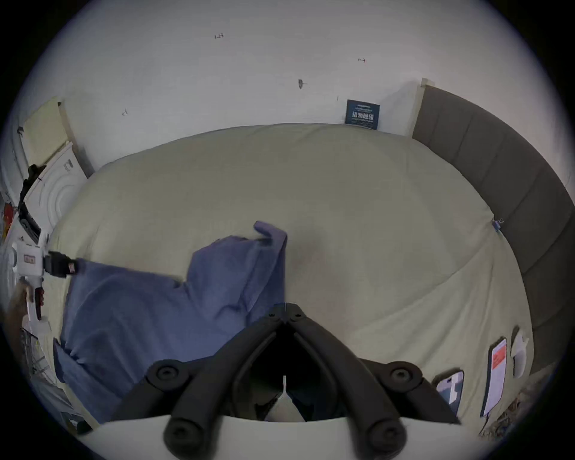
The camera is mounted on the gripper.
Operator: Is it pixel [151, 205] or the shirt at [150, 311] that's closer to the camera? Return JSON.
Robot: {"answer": "shirt at [150, 311]"}
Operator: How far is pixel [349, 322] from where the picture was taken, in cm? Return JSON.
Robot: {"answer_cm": 17.7}
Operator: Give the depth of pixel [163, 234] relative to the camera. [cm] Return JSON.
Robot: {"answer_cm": 26.5}
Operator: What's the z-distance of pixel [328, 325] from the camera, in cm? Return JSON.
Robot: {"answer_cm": 17.7}
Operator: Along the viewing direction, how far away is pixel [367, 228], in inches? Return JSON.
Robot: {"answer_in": 10.4}
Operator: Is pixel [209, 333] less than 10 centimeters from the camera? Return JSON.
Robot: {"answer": false}
